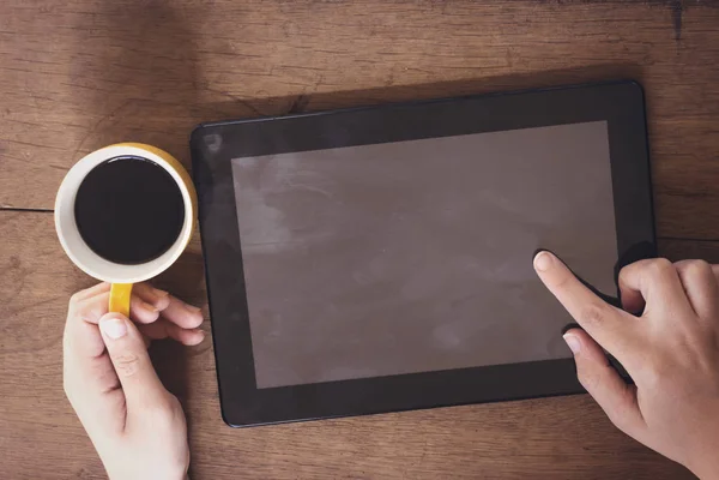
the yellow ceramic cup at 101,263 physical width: 75 millimetres
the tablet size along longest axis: 258 millimetres
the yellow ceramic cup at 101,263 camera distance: 554 millimetres
